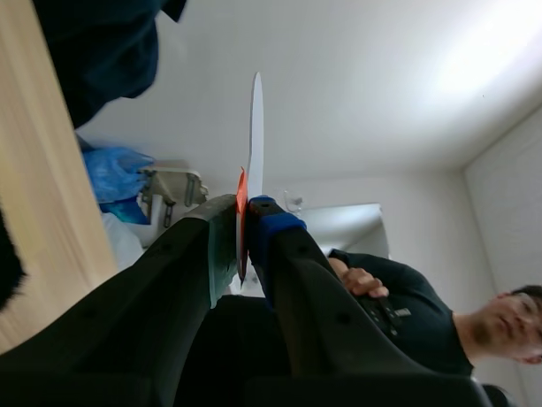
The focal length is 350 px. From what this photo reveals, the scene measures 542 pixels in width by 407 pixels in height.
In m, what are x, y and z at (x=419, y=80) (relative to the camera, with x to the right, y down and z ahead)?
(0.678, -0.559, 1.550)

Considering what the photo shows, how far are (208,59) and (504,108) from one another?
1.58 meters

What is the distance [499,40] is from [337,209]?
5.019 ft

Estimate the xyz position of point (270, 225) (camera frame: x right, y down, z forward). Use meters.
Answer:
(0.000, 0.006, 0.102)

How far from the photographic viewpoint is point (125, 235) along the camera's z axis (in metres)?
2.10

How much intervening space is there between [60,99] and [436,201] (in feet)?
8.63

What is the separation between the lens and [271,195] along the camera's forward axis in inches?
104.85

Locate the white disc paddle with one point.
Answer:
(255, 135)

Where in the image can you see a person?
(431, 311)

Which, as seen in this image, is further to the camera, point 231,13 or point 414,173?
point 414,173

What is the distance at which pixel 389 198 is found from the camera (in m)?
2.60

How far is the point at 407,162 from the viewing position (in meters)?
2.42

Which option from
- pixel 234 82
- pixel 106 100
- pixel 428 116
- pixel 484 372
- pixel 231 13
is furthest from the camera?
pixel 484 372

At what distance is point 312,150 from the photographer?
215.1cm

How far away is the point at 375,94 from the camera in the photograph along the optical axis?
5.328 ft

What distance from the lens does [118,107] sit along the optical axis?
156.6 cm

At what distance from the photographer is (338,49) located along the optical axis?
1.33 m

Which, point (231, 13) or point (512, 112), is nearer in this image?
point (231, 13)

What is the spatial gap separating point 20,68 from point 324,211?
2393 mm
